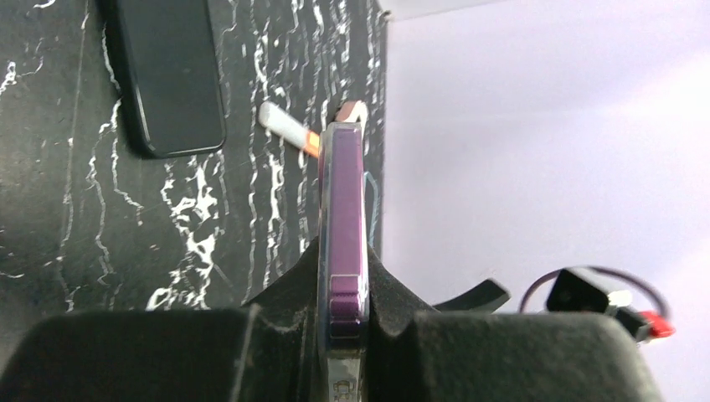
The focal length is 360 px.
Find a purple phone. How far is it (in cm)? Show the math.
Pixel: (343, 292)
Edges: (319, 261), (367, 262)
Span in the image = √((367 − 319)² + (262 − 261)²) = 48 px
Physical span ≈ 1.1 cm
Distance from the camera = focal length × physical span / span in the image = 360 × 1.1 / 48 = 8.3 cm
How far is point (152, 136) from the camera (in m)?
0.216
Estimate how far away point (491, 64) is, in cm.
71.7
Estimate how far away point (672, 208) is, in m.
0.591
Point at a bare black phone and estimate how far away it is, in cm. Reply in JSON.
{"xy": [158, 29], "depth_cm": 21.9}
